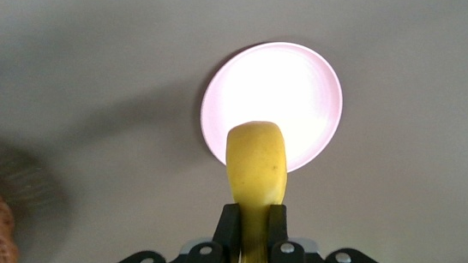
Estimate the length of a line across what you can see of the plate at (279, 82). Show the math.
Real span ≈ 19.3 cm
Opposite edges: (203, 97), (340, 112)
Span in pixels = √((340 − 203)² + (112 − 97)²) = 138 px
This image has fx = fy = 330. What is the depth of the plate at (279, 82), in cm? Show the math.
Distance = focal length × real span ÷ span in pixels = 330 × 19.3 ÷ 138 = 46.2 cm
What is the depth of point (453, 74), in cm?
53.6
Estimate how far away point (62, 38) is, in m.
0.36
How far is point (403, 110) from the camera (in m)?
0.54
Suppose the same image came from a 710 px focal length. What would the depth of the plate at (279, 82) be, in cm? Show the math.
Distance = focal length × real span ÷ span in pixels = 710 × 19.3 ÷ 138 = 99.3 cm
